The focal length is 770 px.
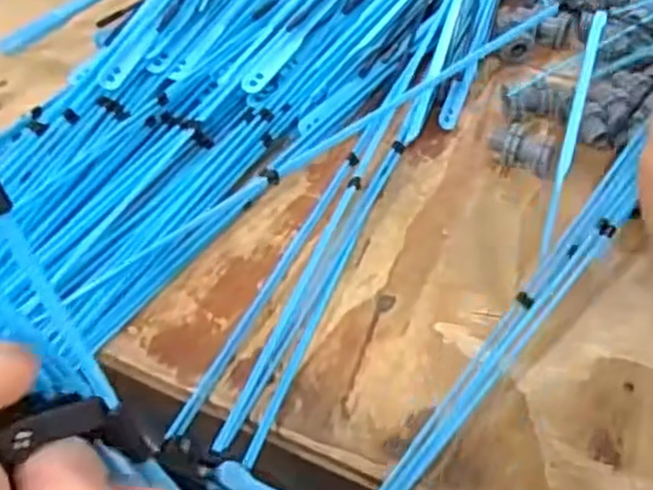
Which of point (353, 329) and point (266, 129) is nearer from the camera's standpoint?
point (353, 329)

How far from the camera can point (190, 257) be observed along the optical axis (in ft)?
1.343

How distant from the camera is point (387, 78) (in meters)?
0.463

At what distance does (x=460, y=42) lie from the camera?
470 mm

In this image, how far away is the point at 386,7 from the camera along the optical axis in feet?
1.549

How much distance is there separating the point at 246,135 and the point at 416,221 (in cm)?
10.5

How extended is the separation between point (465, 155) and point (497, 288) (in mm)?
94

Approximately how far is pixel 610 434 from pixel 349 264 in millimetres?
147

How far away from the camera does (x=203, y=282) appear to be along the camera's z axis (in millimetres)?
399

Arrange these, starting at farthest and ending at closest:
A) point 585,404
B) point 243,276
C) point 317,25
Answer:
point 317,25 > point 243,276 > point 585,404

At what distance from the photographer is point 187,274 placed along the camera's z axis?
403mm

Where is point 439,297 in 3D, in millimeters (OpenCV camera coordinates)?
(57, 26, 382)

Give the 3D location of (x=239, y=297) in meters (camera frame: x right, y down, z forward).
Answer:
(-0.040, 0.024, 0.392)

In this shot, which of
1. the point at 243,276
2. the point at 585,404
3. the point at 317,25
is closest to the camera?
the point at 585,404

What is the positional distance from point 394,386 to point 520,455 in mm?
62

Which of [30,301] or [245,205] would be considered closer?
[30,301]

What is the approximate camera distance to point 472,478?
32.6cm

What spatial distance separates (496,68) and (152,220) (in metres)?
0.238

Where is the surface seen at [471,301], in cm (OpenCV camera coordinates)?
(7.3, 2.8, 37.8)

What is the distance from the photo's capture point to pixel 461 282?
1.267 feet

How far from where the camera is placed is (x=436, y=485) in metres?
0.324

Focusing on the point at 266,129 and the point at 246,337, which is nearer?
the point at 246,337

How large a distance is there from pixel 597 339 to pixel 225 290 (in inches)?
7.15
